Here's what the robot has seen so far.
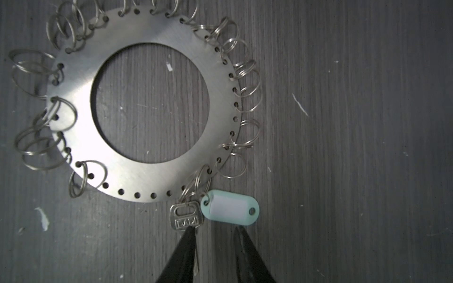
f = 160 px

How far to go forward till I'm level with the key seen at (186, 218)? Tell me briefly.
23 mm more.
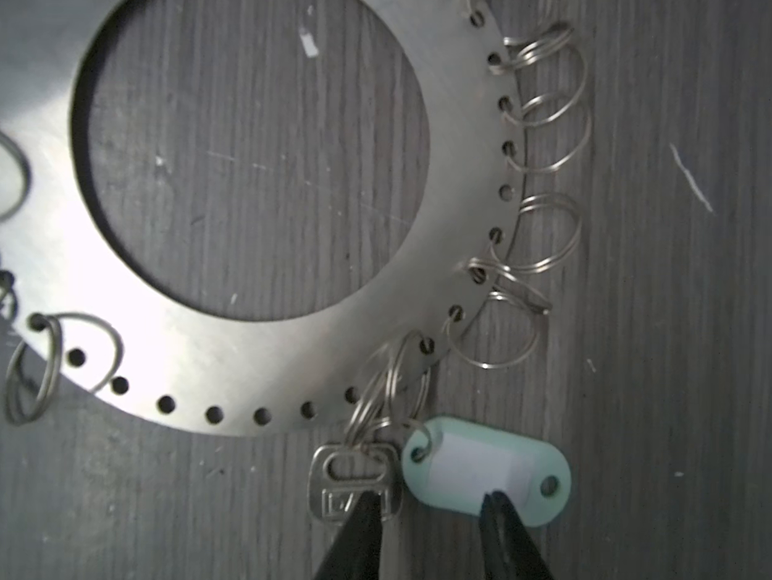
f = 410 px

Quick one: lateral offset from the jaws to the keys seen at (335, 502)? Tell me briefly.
25 mm left to line up with the keys seen at (335, 502).
